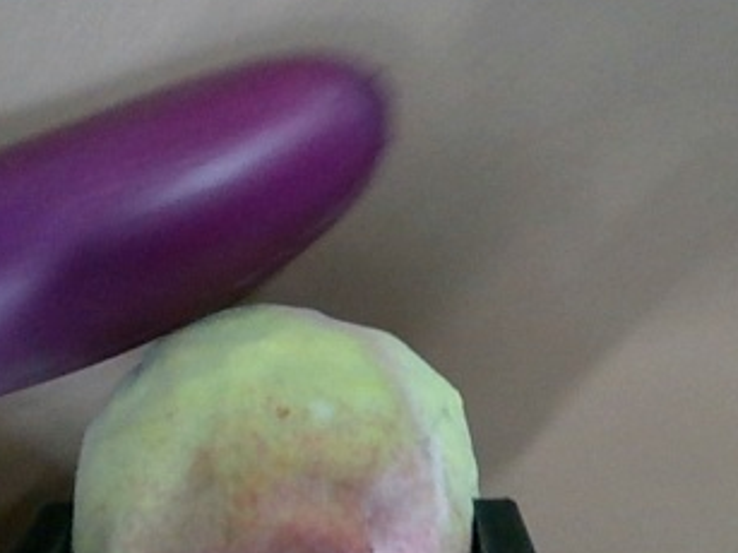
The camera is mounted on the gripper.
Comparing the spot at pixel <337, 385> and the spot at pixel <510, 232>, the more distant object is the spot at pixel <510, 232>.
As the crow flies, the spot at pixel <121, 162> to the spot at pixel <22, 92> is 3.0 centimetres.
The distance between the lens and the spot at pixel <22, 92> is 16.9 centimetres.
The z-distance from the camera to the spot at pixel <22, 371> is 16.0 centimetres.
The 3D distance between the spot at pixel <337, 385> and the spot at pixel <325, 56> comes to 6.5 centimetres.
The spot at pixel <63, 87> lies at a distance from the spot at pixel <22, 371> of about 5.2 centimetres.
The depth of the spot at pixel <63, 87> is 16.9 centimetres.
